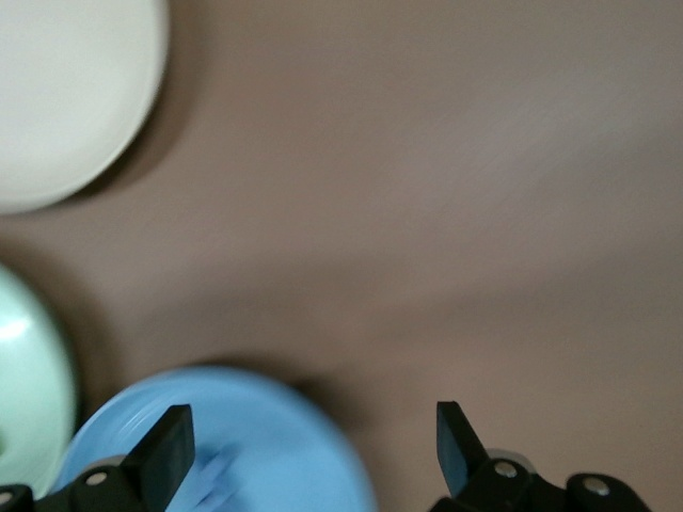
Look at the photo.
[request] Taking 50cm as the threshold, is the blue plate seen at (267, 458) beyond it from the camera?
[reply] Nope
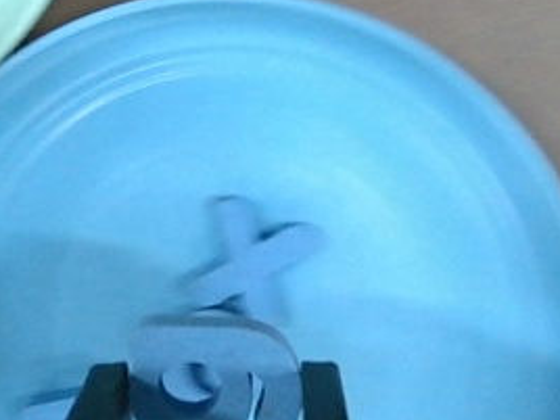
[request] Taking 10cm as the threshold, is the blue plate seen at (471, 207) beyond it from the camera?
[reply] Yep
